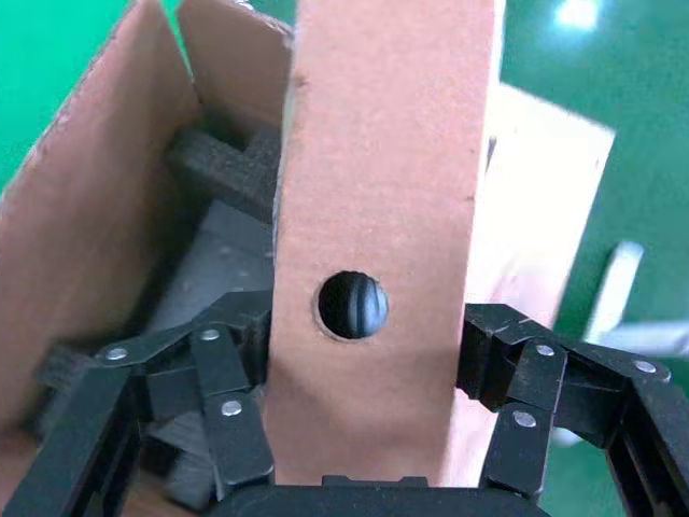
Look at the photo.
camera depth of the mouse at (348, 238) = not in frame
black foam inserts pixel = (220, 172)
